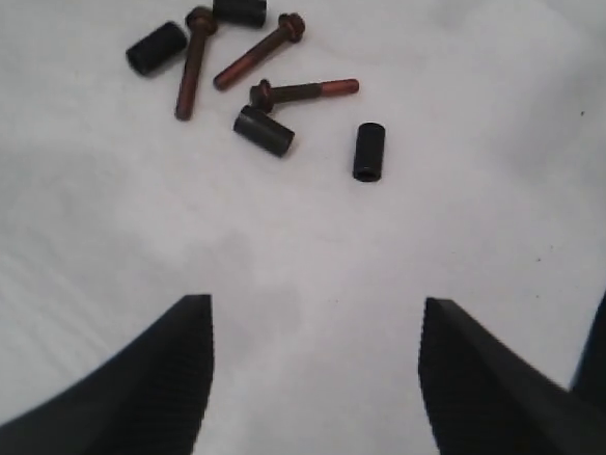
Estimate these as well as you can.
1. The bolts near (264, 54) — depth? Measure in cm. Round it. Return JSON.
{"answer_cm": 32}
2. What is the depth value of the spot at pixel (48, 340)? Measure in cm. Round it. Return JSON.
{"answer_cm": 25}
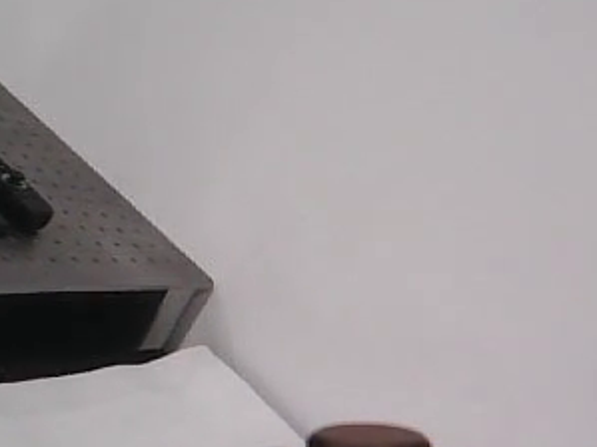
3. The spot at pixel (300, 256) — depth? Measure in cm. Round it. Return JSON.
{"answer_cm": 84}
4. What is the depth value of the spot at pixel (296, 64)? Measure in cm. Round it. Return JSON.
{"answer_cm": 84}
